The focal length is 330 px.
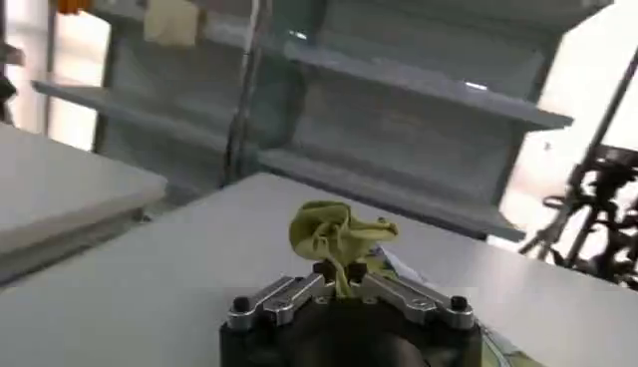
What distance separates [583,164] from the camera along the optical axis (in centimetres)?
85.2

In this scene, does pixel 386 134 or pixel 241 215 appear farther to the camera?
pixel 386 134

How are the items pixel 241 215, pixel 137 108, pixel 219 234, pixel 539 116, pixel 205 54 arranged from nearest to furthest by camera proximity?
pixel 219 234 → pixel 241 215 → pixel 539 116 → pixel 137 108 → pixel 205 54

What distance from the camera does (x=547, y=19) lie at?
3.589 ft

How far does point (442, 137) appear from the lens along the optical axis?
1.33 m

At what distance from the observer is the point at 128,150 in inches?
62.09

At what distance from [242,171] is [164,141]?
0.67m

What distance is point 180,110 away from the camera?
1454 mm

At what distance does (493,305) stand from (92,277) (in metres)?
0.42

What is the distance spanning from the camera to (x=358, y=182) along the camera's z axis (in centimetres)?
110.0

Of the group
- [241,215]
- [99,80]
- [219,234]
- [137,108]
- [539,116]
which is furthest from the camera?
[99,80]

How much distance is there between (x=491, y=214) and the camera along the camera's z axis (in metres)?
1.12

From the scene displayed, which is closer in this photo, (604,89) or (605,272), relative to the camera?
(605,272)

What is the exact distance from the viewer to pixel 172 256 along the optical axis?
0.32 meters

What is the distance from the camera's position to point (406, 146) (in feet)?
4.46

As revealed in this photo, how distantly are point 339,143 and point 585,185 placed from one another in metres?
0.90

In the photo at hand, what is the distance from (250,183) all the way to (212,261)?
0.28 meters

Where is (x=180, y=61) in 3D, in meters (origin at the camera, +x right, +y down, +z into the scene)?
(-0.628, -0.571, 1.479)

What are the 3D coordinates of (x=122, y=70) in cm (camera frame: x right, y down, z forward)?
(-93.3, -55.3, 153.9)

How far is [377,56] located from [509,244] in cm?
97.1

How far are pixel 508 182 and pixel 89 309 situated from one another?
4.669 feet

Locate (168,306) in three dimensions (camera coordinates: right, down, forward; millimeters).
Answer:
(-118, 93, 255)
